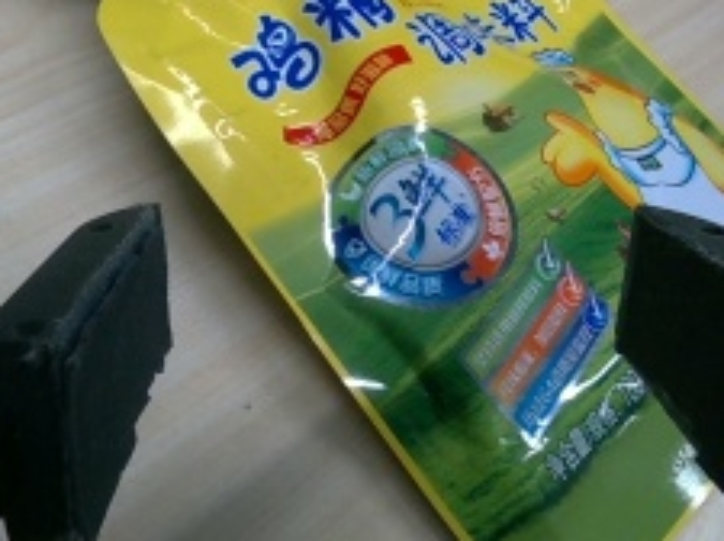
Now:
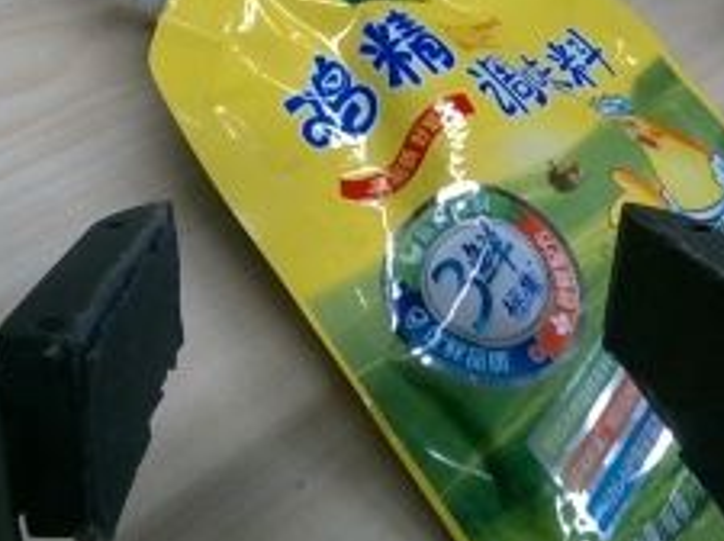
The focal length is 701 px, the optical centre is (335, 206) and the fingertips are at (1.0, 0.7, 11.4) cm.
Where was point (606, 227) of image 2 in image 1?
[538, 163]
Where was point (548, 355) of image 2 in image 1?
[479, 278]
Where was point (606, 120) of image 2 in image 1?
[544, 69]
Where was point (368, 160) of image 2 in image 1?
[311, 109]
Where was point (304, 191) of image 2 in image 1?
[248, 138]
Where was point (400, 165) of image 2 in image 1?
[341, 112]
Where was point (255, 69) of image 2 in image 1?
[204, 27]
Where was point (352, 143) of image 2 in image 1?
[295, 93]
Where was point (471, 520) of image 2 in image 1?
[407, 431]
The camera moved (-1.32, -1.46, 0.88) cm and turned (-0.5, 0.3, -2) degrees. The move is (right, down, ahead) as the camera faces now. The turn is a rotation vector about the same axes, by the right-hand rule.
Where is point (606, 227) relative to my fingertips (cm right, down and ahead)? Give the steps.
Match in image 1: (538, 163)
Lens distortion: small
With the camera's turn undone = (538, 163) rotated by (0.5, -0.3, 2) degrees = (536, 164)
Parallax in x = 536 - 606 = -70 px
Pixels from centre = 536 - 335 = 201 px
Depth = (focal length · move right - pixels from centre · move ahead) / parallax = (701 · (-1.32) - 201 · 0.88) / (-70) = (-925.32 - 176.88) / (-70) = -1102.2 / (-70) = 15.7 cm
Right of the camera = (x - centre x) · depth / focal length = (606 - 335) · 15.7 / 701 = 6.1 cm
Down from the camera = (y - centre y) · depth / focal length = (227 - 206) · 15.7 / 701 = 0.5 cm
Offset = (right, down, depth) - fingertips = (6.1, 0.5, 15.7) - (1.0, 0.7, 11.4) = (5.1, -0.2, 4.3) cm
If I closed now, would that point be between the fingertips? no
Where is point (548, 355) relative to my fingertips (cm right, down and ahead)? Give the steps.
Match in image 1: (479, 278)
Lens distortion: small
With the camera's turn undone = (479, 278) rotated by (0.5, -0.3, 2) degrees = (473, 277)
Parallax in y = 277 - 355 = -78 px
Pixels from centre = 277 - 206 = 71 px
Depth = (focal length · move down - pixels from centre · move ahead) / parallax = (701 · (-1.46) - 71 · 0.88) / (-78) = (-1023.46 - 62.48) / (-78) = -1085.94 / (-78) = 13.9 cm
Right of the camera = (x - centre x) · depth / focal length = (548 - 335) · 13.9 / 701 = 4.2 cm
Down from the camera = (y - centre y) · depth / focal length = (355 - 206) · 13.9 / 701 = 3.0 cm
Offset = (right, down, depth) - fingertips = (4.2, 3.0, 13.9) - (1.0, 0.7, 11.4) = (3.2, 2.3, 2.5) cm
If I closed now, would that point be between the fingertips? no
